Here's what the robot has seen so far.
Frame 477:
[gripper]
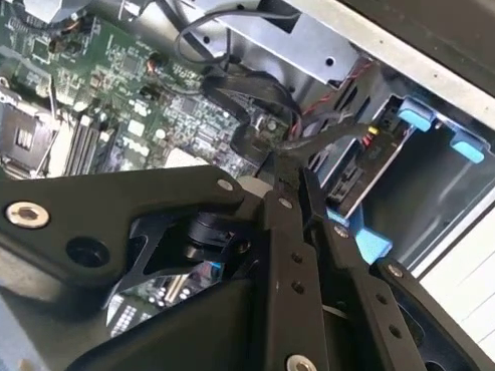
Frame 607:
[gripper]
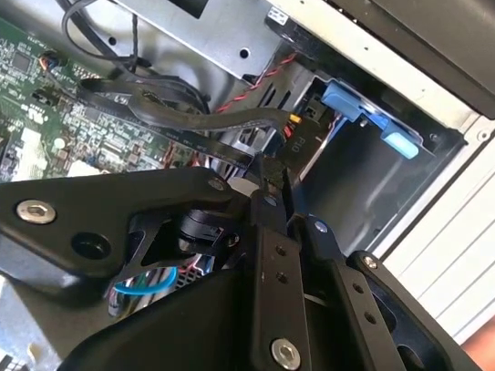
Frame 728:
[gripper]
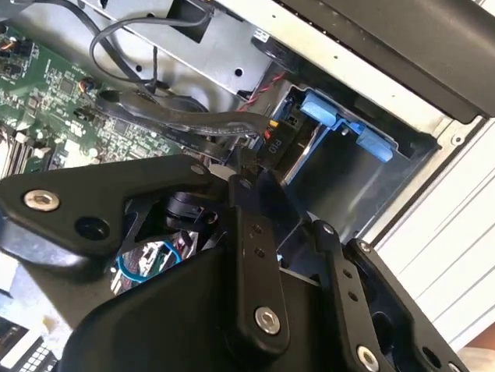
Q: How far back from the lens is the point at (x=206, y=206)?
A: 10.7 cm
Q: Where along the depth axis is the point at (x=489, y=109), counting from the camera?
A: 12.0 cm
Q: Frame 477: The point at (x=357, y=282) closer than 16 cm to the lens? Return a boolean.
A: true
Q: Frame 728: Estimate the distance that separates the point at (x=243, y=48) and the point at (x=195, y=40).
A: 3.0 cm
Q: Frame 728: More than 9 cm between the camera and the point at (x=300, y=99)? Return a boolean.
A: true
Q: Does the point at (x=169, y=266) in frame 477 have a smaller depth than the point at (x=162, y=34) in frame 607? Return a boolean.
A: true
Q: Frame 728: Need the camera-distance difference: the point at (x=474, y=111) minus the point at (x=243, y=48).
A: -6.2 cm
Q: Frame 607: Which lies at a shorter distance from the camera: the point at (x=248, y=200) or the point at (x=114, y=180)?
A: the point at (x=114, y=180)
